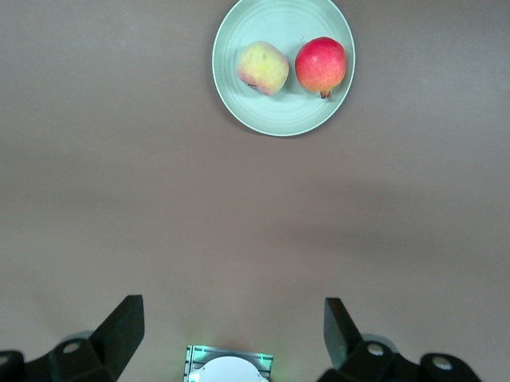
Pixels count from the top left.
The approach-axis offset between the TCP and the red fruit at 321,63 is 30.4cm.
Compared with the fingertips, the red fruit at 321,63 sits off to the side by 10.7cm right.
Seen from the hand camera, aiming at the red fruit at 321,63 calls for a shift up.
